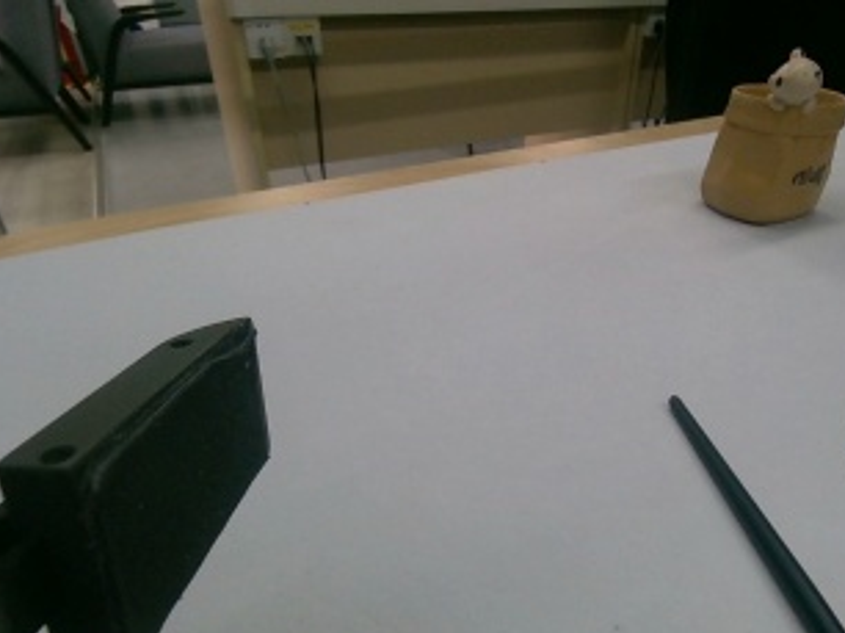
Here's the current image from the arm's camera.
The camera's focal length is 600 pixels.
A grasp on the cup at (766,172) requires a jaw opening of about 75 mm.
